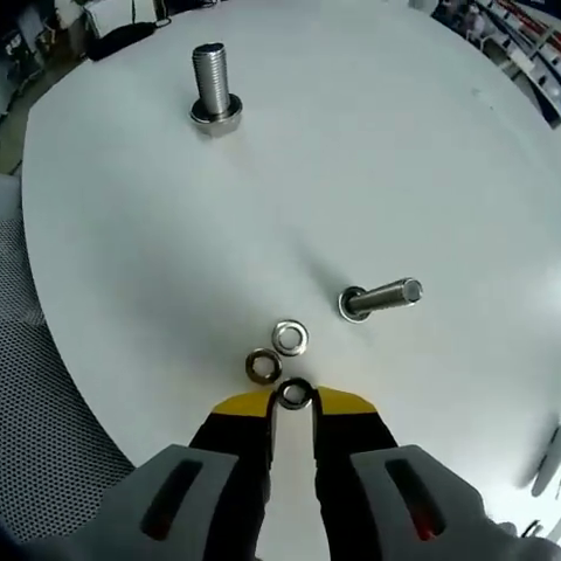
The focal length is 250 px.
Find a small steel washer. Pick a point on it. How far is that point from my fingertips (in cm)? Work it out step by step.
Where the fingertips would meet: pixel (302, 381), depth ≈ 12.8 cm
Small steel washer: pixel (285, 326), depth ≈ 13.0 cm
Ahead = object depth − fingertip depth = 13.0 − 12.8 = 0.2 cm
Right of the fingertips ≈ -0.9 cm
Down from the fingertips ≈ -3.1 cm
Distance = √(ahead² + right² + down²) = √(0.2² + (-0.9)² + (-3.1)²) = 3.2 cm
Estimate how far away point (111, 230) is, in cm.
13.1
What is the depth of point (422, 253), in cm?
14.7
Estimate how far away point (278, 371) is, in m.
0.125
